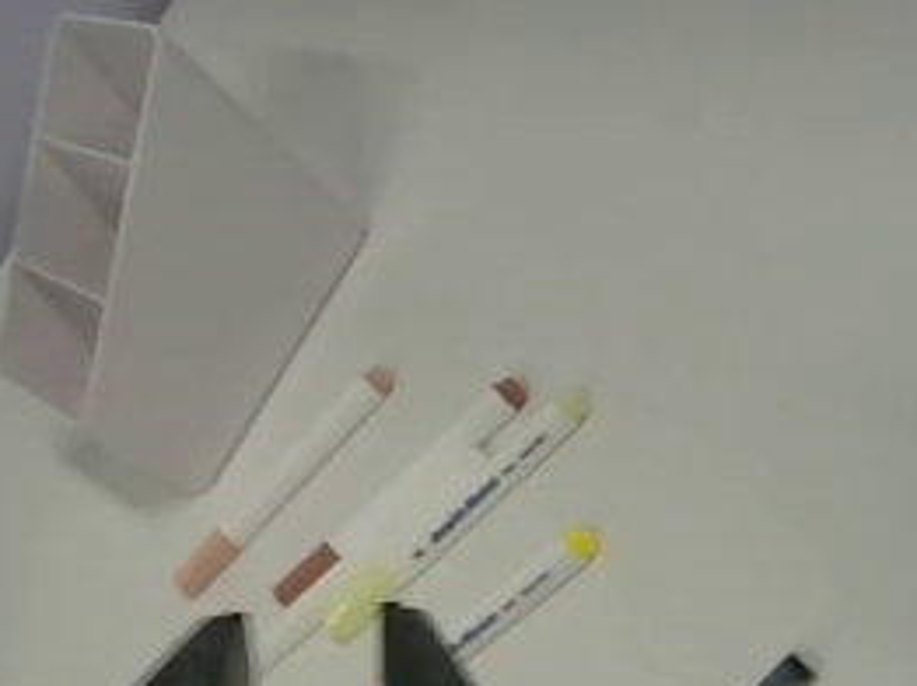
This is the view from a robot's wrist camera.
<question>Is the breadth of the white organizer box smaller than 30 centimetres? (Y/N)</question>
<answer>Y</answer>
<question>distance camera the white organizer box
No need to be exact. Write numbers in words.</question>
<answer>fifty-five centimetres</answer>
